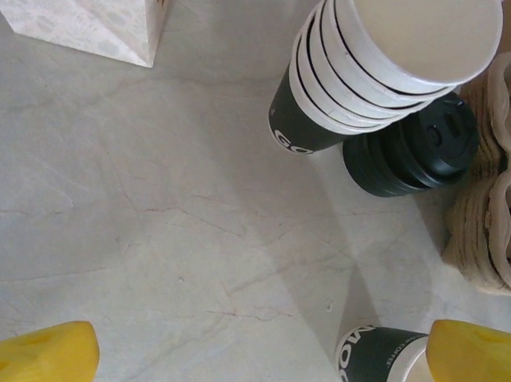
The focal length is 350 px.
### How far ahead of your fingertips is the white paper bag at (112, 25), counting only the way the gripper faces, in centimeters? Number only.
22.6

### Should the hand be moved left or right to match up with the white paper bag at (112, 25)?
left

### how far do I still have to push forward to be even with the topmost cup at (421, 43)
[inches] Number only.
4.6

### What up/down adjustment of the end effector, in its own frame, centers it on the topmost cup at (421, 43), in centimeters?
up: 7.1

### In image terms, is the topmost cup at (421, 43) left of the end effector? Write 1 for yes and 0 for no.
0

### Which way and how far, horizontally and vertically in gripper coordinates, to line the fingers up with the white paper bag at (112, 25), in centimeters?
left: 11.0, up: 8.2

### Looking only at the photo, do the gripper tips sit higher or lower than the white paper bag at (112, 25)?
lower

